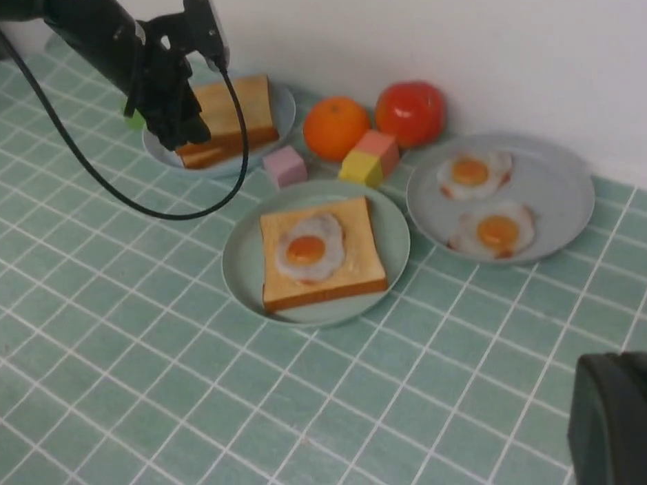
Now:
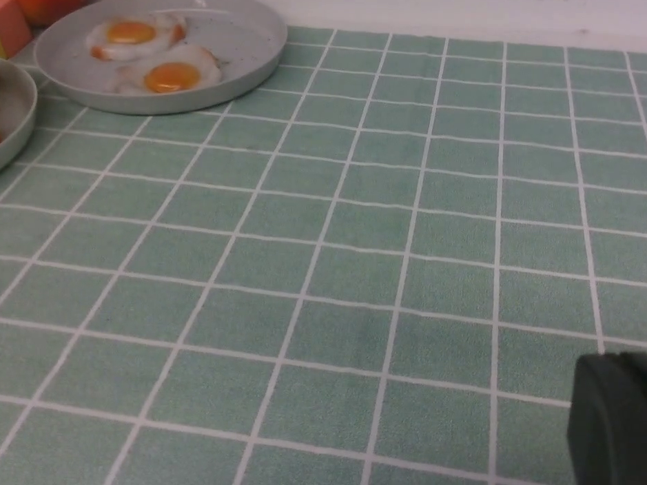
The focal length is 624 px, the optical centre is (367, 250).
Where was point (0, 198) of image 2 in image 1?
[382, 322]
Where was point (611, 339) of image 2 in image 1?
out of view
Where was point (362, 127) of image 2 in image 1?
[640, 313]
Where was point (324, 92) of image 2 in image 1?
[614, 264]
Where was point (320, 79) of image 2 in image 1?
[613, 247]
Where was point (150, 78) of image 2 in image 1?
[481, 229]
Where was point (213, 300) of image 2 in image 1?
[512, 453]
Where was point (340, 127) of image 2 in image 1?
[622, 309]
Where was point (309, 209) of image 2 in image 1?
hidden
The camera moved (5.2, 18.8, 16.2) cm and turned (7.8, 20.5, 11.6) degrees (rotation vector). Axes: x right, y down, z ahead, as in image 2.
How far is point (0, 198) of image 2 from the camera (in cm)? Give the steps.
Match in image 1: (382, 322)
Lens distortion: small
With the camera's turn undone = (382, 322) rotated by (-7.8, -20.5, -11.6) degrees = (174, 436)
Shift in y = 436 - 198 = 238 px
Pixels from centre = 436 - 250 = 186 px
Depth = (focal length · move down - pixels from centre · move ahead) / shift = (624 · 18.8 - 186 · 16.2) / 238 = (11731.2 - 3013.2) / 238 = 8718 / 238 = 36.6 cm
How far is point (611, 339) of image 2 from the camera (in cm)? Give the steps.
Match in image 1: out of view, so can't triangulate
Depth ≈ 29.1 cm
